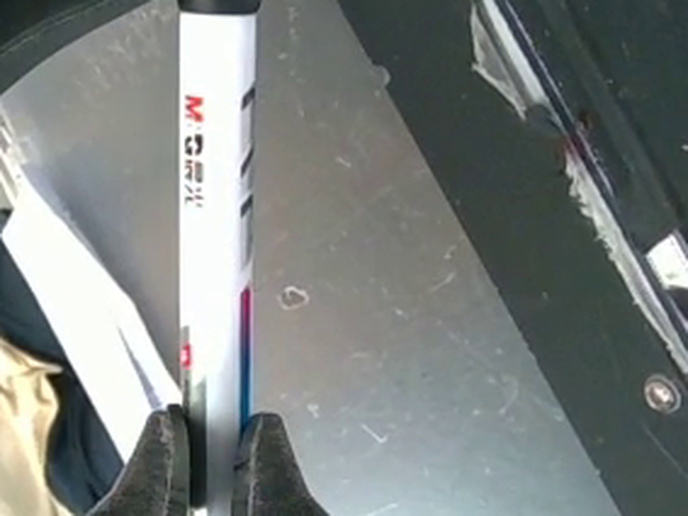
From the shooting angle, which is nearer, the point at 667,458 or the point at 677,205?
the point at 677,205

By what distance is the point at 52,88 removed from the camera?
0.57 meters

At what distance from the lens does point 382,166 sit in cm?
35.6

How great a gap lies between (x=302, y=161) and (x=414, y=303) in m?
0.07

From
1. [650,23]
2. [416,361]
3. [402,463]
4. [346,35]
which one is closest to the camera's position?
[650,23]

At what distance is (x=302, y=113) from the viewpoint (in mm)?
380

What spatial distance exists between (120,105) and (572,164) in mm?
293

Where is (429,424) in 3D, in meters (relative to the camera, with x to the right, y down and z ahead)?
(0.035, 0.071, 0.404)

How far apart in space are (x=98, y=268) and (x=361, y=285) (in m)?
0.29

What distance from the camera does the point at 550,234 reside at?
1.003 ft

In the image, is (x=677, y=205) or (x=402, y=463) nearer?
(x=677, y=205)

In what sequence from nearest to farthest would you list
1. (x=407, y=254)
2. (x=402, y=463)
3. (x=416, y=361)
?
(x=407, y=254) < (x=416, y=361) < (x=402, y=463)

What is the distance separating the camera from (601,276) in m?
0.30

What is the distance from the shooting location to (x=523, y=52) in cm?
28.4

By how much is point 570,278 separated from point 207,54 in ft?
0.68

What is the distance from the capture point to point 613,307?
29.8 centimetres

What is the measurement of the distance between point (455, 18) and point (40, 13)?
0.17m

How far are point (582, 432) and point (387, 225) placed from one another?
0.340 feet

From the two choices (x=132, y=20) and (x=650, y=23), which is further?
(x=132, y=20)

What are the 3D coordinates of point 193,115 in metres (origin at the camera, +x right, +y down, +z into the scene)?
(-0.020, -0.019, 0.124)

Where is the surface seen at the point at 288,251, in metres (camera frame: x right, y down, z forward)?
(-0.026, -0.003, 0.433)

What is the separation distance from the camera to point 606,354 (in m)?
0.31

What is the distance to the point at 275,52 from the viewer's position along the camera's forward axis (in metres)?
0.38
